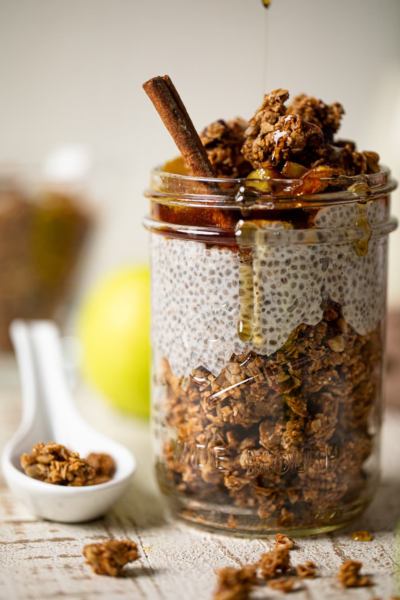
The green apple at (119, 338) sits 54.8 centimeters from the camera.
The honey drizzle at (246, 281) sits 38.9 centimeters from the camera.
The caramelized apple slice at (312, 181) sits 38.3 centimeters from the camera.
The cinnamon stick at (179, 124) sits 40.0 centimeters from the camera.
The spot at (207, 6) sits 72.4 centimeters from the camera.
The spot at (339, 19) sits 72.9 centimeters from the camera.
